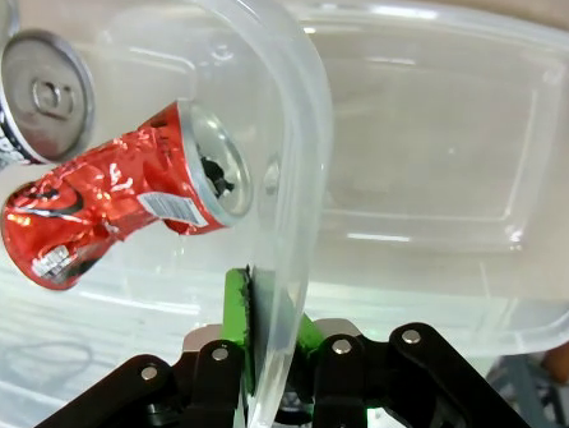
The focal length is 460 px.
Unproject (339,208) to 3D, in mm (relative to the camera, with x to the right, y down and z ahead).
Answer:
(43, -4, 357)

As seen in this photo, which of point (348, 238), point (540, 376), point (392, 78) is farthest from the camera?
point (540, 376)

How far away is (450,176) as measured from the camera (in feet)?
1.110

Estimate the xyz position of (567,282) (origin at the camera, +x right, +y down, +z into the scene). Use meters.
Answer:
(0.273, 0.068, 0.387)

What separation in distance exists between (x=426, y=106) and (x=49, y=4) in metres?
0.263

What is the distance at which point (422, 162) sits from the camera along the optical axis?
33.4cm

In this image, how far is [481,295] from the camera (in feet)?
1.297

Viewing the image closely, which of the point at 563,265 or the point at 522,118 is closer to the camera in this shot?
the point at 522,118

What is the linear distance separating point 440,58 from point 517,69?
6.0 cm

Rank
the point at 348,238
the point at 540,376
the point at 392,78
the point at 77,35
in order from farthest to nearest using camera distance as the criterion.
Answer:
the point at 540,376, the point at 348,238, the point at 392,78, the point at 77,35

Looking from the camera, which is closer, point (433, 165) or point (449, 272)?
point (433, 165)

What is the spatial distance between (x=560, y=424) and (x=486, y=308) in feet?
5.374

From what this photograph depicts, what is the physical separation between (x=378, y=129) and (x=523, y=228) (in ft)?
0.518

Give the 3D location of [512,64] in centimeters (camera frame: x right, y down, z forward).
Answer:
(16.4, -10.3, 29.1)

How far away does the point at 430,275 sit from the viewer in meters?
0.386

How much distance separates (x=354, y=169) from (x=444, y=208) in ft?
0.269

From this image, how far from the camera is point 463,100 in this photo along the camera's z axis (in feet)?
1.010

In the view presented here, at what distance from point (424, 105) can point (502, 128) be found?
0.214 feet

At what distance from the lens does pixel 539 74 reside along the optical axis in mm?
293

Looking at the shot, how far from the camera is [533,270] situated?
14.97 inches

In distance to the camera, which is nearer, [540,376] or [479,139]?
[479,139]

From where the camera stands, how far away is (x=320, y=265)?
385mm

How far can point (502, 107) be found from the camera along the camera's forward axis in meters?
0.308
